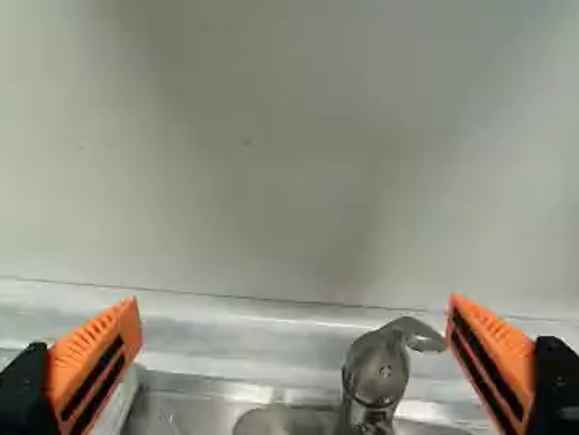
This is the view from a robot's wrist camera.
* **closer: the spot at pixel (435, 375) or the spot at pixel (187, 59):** The spot at pixel (187, 59)
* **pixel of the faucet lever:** (383, 362)
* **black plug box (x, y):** No black plug box visible
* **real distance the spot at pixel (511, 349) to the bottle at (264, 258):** No bottle in this image
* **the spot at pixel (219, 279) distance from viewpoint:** 410 millimeters
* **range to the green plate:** No green plate in this image
